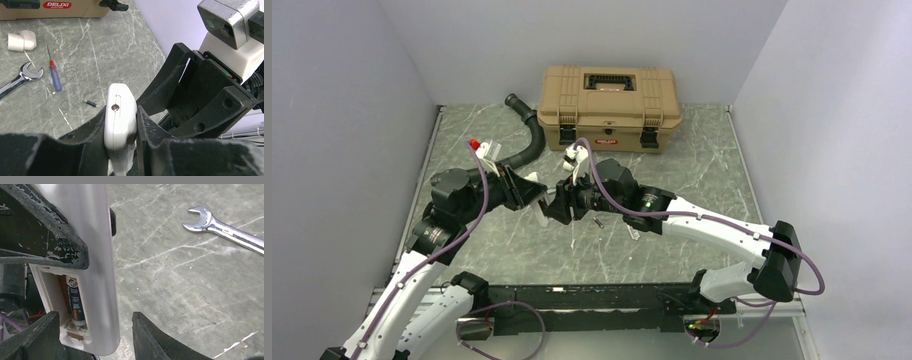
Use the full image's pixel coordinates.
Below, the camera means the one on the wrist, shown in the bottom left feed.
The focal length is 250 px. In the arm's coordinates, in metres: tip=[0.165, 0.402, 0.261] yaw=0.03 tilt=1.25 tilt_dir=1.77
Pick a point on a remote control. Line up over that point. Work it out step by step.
Remote control: pixel (83, 212)
Going straight down, the gripper lands at: (94, 315)
Offset right in the picture: about 0.027 m, after correcting for the viewing angle (in raw pixels, the point is left of the landing spot)
Offset up in the picture: about 0.027 m
Picture right, in the arm's axes = (cos(yaw), sin(yaw)) = (cos(0.03), sin(0.03)) = (1.000, 0.030)
Picture up, in the arm's axes = (-sin(yaw), cos(yaw)) = (-0.030, 1.000)
Move = offset right * picture right + offset up * picture up = 0.027 * (1.000, 0.030) + 0.027 * (-0.030, 1.000) = (0.026, 0.028) m
New position = tip + move = (0.165, 0.402) + (0.026, 0.028) = (0.191, 0.430) m
Distance to move = sqrt(0.026^2 + 0.028^2) = 0.038 m
Already lined up (within 0.02 m)? 0.038 >= 0.02, so no
